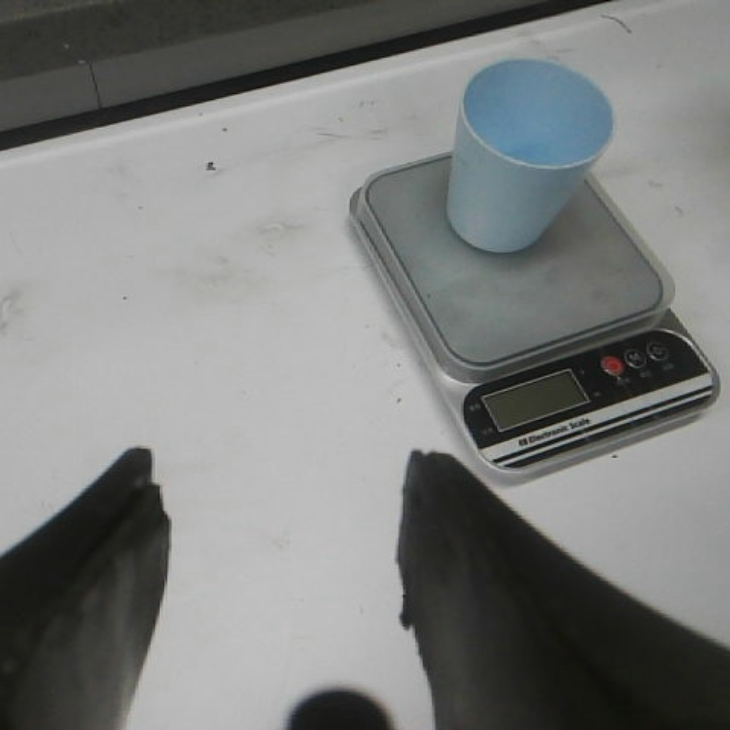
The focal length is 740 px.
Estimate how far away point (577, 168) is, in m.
0.350
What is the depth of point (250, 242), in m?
0.472
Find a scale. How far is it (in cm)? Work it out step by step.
Pixel: (557, 350)
Opposite edges: (422, 353), (639, 240)
Apparent size = √((639 − 422)² + (353 − 240)²) = 245 px
Actual size ≈ 14.6 cm
Depth = focal length × actual size / apparent size = 740 × 14.6 / 245 = 44.1 cm
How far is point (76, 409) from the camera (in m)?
0.408
